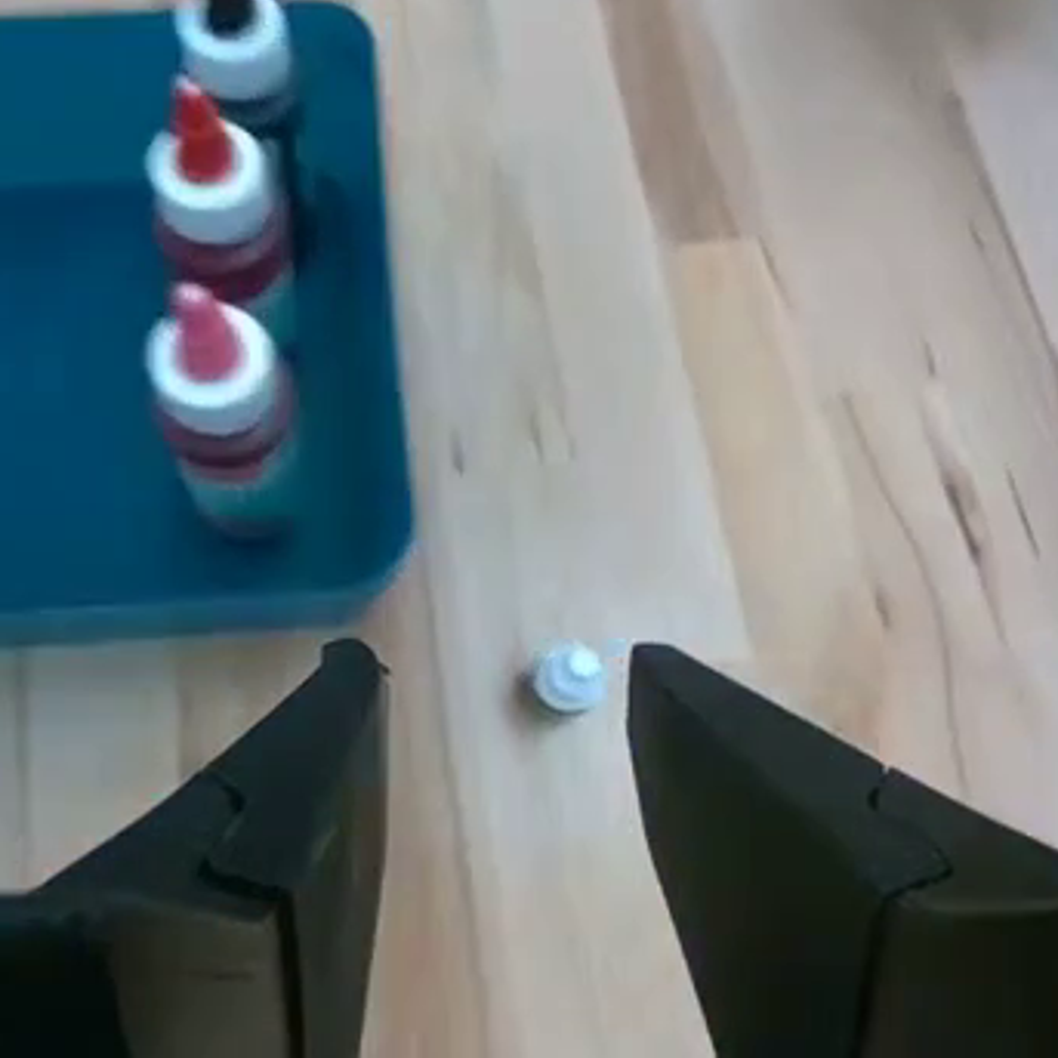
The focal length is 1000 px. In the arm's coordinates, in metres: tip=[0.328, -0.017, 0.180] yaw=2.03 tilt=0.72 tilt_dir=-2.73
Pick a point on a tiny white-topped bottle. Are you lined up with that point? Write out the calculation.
Tiny white-topped bottle: at (572, 680)
Going straight down, the gripper lands at: (426, 807)
Gap right in the picture ~ 0.036 m
Gap up in the picture ~ 0.030 m
Picture right, in the arm's axes = (cos(yaw), sin(yaw)) = (cos(2.03), sin(2.03)) = (-0.443, 0.896)
Picture up, in the arm's axes = (-sin(yaw), cos(yaw)) = (-0.896, -0.443)
Move = gap right * picture right + gap up * picture up = 0.036 * (-0.443, 0.896) + 0.030 * (-0.896, -0.443) = (-0.043, 0.019) m
Target = tip + move = (0.328, -0.017) + (-0.043, 0.019) = (0.285, 0.002) m
Length of the move = sqrt((-0.043)**2 + 0.019**2) = 0.047 m
Lined up (within 0.02 m)? 0.047 >= 0.02, so no
